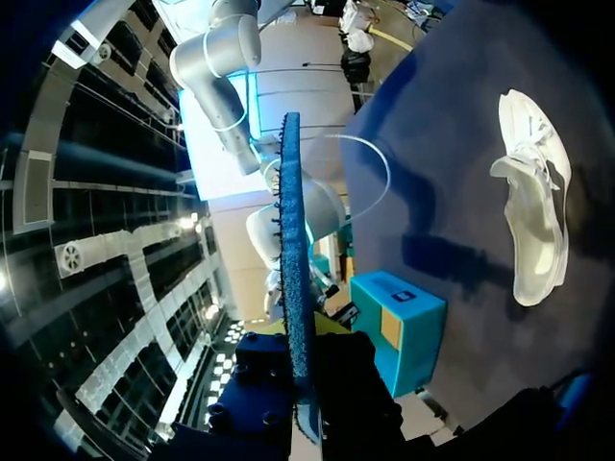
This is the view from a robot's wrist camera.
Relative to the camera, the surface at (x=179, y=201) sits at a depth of 5.41 m.
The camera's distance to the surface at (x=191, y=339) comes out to 4.80 m.
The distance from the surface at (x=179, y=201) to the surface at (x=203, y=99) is 6.34 m.
